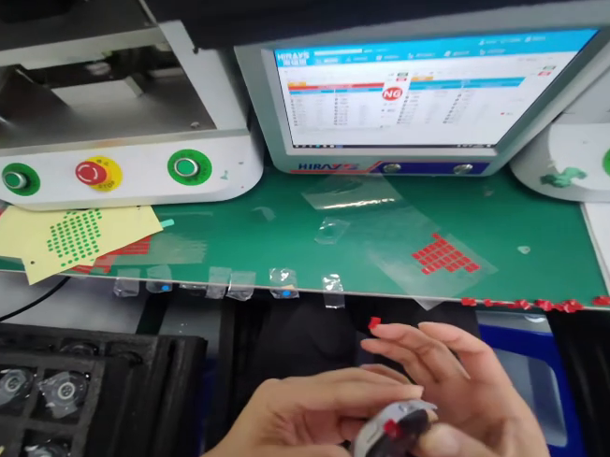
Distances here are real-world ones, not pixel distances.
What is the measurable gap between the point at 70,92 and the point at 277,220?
1.186 ft

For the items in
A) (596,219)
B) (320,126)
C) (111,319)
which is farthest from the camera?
(111,319)

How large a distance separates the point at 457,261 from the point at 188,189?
34.9cm

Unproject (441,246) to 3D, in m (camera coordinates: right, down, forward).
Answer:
(0.159, 0.029, 0.364)

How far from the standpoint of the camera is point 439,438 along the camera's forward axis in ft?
0.357

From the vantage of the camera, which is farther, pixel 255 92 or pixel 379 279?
pixel 379 279

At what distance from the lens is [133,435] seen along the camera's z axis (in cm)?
30.3

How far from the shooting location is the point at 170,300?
950mm

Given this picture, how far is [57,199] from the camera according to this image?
0.407 m

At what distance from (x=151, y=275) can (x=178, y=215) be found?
0.382 feet

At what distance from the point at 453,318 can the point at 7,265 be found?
2.047 ft

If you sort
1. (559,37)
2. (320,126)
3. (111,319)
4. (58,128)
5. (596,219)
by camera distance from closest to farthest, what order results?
(559,37), (320,126), (596,219), (58,128), (111,319)

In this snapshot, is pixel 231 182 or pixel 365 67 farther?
pixel 231 182

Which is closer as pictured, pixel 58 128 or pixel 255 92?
pixel 255 92

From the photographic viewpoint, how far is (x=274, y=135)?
346 millimetres

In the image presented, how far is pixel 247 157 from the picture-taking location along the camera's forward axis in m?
0.378

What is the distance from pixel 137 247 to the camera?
398 mm

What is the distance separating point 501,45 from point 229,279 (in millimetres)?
365

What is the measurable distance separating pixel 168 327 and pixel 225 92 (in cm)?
98.5

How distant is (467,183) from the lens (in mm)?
408

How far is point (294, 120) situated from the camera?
32.3 centimetres

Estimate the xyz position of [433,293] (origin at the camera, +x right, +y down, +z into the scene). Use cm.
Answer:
(14.2, 9.6, 33.8)

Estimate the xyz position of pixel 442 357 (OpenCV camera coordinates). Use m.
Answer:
(0.085, 0.107, 0.186)
